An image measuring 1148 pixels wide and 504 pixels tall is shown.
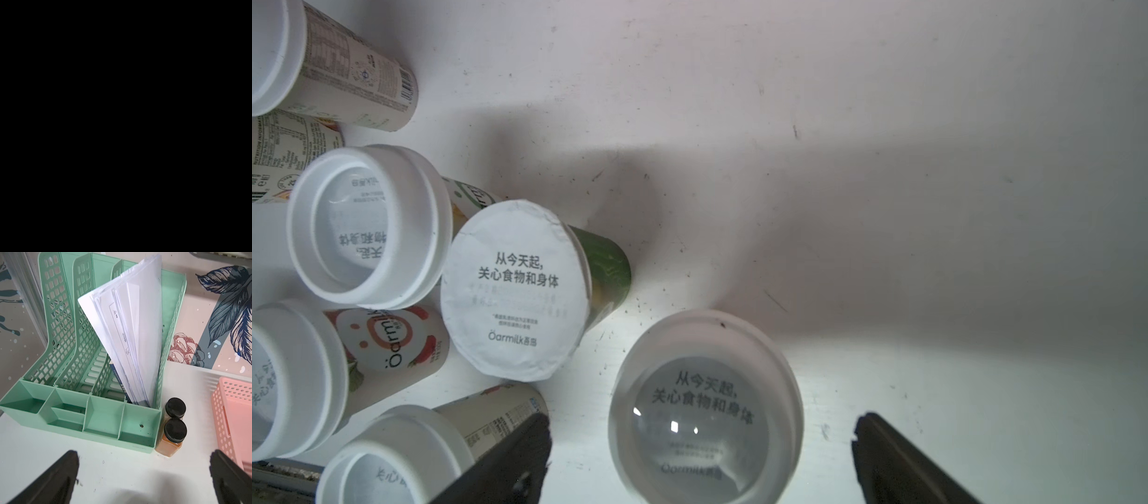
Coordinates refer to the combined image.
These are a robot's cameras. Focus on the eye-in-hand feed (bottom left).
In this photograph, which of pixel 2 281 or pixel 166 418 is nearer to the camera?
pixel 166 418

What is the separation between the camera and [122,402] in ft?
1.052

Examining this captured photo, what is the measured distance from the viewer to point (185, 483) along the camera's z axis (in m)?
0.300

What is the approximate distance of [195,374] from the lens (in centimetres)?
49.3

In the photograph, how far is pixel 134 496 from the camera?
0.291m

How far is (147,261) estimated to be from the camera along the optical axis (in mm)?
271

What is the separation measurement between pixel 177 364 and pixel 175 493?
0.375 meters

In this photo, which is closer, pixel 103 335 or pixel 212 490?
pixel 103 335

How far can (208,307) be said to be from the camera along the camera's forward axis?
15.42 inches

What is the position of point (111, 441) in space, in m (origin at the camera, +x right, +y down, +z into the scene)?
(-0.030, 0.134, 0.330)

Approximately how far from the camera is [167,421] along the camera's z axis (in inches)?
10.88

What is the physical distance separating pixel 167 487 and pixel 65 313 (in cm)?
51.0

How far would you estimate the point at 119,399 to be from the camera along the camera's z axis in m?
0.423

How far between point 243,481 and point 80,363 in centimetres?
43.4

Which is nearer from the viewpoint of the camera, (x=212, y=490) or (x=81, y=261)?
(x=212, y=490)

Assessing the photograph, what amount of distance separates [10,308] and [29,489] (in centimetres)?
50.8

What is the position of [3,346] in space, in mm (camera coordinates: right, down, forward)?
(-335, -83, 442)

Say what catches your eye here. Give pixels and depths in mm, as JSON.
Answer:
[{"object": "green file organiser", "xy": [80, 417], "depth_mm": 345}]
